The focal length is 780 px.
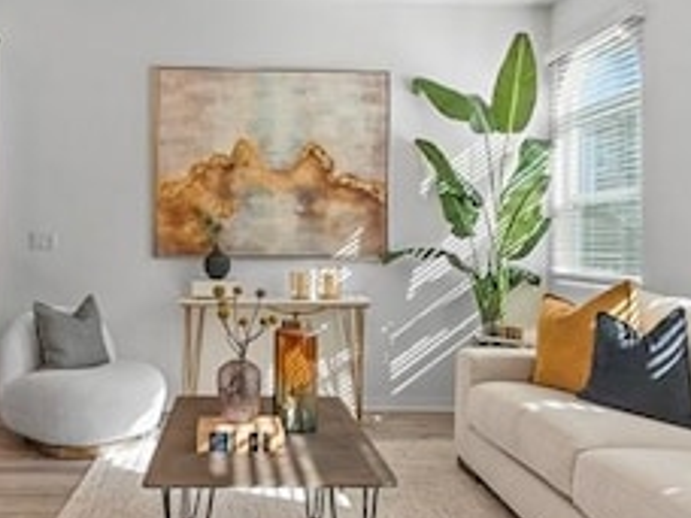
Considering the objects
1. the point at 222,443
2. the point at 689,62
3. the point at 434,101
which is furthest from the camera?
the point at 434,101

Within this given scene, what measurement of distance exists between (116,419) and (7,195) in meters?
1.85

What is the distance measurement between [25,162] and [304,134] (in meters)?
1.83

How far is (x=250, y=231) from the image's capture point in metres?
5.06

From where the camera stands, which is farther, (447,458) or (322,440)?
(447,458)

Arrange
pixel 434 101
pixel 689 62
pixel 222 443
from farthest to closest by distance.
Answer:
pixel 434 101 → pixel 689 62 → pixel 222 443

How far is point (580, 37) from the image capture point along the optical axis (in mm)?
4873

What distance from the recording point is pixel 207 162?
4989 millimetres

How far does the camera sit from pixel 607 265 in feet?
15.7

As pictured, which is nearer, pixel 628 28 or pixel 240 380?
pixel 240 380

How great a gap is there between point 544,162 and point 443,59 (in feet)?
3.39

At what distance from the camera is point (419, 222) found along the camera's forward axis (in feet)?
17.3

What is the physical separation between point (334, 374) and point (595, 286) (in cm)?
168

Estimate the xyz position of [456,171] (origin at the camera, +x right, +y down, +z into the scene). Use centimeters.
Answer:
(69, -59, 526)

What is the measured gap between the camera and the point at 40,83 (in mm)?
4854

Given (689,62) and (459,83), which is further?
(459,83)

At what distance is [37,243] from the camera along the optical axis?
4882 mm

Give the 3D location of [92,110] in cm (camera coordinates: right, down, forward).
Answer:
(-168, -97, 490)

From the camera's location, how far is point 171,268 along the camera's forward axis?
16.5 feet

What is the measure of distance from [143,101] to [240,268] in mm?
1263

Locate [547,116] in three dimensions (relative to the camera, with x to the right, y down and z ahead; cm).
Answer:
(130, -96, 538)

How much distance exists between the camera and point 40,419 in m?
3.84

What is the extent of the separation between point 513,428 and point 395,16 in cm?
307
